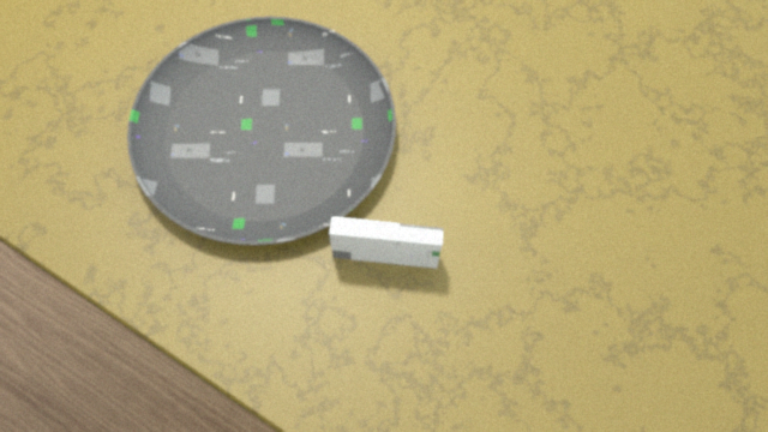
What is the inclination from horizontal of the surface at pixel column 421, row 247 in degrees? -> 88
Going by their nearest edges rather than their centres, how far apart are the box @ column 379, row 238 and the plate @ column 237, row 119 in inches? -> 0.3
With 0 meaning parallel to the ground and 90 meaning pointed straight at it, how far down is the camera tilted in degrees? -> 65
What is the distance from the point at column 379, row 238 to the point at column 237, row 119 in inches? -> 7.4
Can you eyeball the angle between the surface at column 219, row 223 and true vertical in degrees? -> 64
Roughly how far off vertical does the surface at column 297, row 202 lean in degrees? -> 90
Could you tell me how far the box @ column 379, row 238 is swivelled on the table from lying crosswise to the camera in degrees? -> 6
